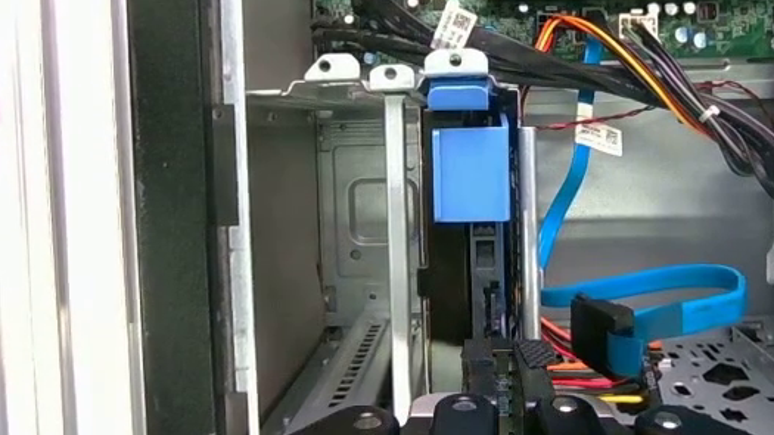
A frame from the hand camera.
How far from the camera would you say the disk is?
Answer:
0.162 meters
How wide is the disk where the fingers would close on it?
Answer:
0.021 meters
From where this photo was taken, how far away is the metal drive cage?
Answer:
0.166 meters
